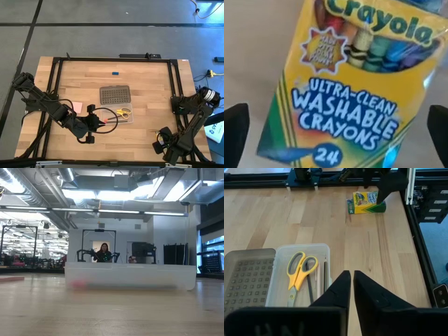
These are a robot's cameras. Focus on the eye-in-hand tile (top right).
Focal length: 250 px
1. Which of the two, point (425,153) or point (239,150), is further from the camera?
point (425,153)
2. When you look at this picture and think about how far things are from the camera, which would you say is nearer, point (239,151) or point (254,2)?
point (239,151)
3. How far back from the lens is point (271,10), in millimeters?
121
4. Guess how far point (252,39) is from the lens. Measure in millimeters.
125
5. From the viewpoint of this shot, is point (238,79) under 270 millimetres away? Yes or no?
yes
